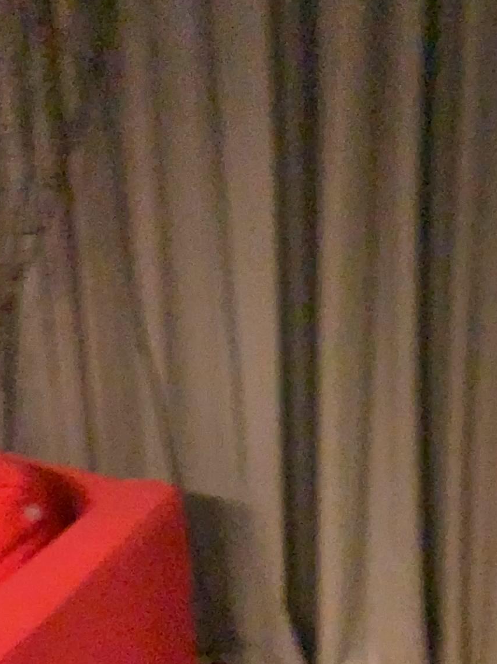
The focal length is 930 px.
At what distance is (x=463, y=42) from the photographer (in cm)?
145

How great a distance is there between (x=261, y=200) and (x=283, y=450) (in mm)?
520

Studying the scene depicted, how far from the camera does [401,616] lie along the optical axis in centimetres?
188

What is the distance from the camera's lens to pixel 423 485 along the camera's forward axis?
1.83m

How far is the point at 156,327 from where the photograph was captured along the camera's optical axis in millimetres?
1849

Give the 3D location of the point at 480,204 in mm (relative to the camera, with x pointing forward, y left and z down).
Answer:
(1515, -377, -206)

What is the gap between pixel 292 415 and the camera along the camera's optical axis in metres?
1.85

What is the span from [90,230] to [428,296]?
2.12 feet

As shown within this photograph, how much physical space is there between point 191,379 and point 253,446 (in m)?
0.18

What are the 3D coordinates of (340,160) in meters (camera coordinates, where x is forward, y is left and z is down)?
(1.55, -0.15, -0.28)

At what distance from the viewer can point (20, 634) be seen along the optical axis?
1.32 meters

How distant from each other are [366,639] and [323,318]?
703 millimetres

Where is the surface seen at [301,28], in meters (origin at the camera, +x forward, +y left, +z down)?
(1.62, -0.09, -0.52)

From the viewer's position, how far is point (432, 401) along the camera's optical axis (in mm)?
1731

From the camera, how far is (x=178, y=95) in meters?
1.67

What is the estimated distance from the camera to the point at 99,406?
1902 mm
